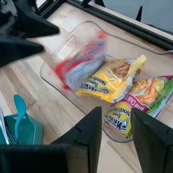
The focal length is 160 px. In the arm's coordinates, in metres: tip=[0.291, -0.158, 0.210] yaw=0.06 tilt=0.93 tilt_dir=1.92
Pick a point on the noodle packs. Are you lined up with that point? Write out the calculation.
Noodle packs: at (109, 79)
Going straight down, the gripper lands at: (149, 152)
Gap right in the picture ≈ -0.048 m
Gap up in the picture ≈ 0.121 m
Picture right, in the arm's axes = (cos(yaw), sin(yaw)) = (cos(0.06), sin(0.06)) = (0.998, 0.060)
Picture up, in the arm's axes = (-sin(yaw), cos(yaw)) = (-0.060, 0.998)
Move = gap right × picture right + gap up × picture up = -0.048 × (0.998, 0.060) + 0.121 × (-0.060, 0.998) = (-0.055, 0.118) m
New position = tip + move = (0.291, -0.158) + (-0.055, 0.118) = (0.236, -0.040) m
Length of the move = √((-0.055)² + 0.118²) = 0.130 m
Lined up (within 0.02 m)? 0.130 ≥ 0.02, so no
